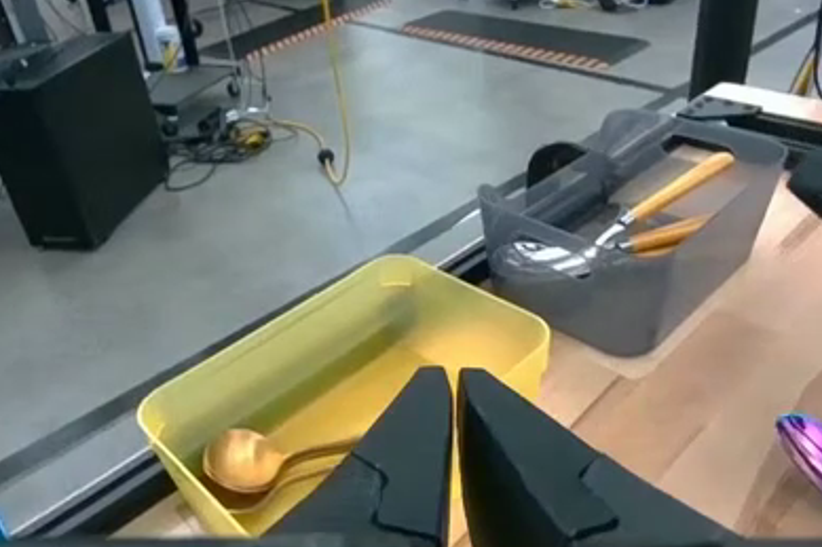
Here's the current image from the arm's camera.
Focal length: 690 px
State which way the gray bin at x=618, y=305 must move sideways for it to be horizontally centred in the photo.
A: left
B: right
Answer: A
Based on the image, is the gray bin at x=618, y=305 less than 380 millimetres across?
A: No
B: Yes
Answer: B
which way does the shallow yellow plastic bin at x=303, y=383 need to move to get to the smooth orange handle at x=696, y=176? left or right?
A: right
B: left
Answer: A
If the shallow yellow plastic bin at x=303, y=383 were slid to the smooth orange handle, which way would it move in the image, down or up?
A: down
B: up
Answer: B
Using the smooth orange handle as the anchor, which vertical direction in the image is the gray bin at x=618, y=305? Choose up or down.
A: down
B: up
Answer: A
